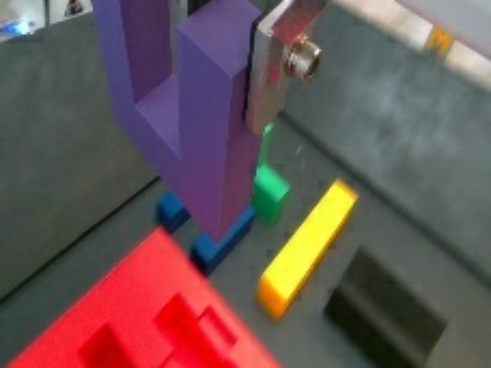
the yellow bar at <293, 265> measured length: 20.6 cm
